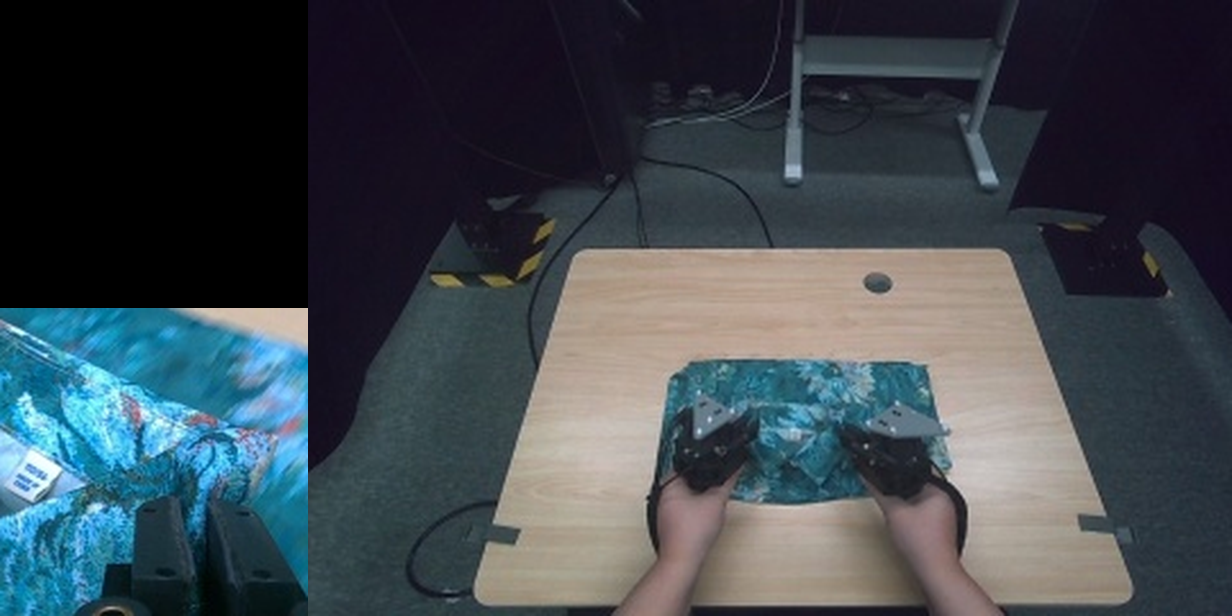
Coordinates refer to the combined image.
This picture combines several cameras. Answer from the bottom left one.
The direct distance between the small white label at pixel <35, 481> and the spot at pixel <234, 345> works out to 13.1 cm.
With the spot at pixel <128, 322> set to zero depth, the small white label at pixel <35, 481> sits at -11.8 cm.
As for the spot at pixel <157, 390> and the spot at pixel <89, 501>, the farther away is the spot at pixel <157, 390>.
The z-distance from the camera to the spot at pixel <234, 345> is 23.3 cm.
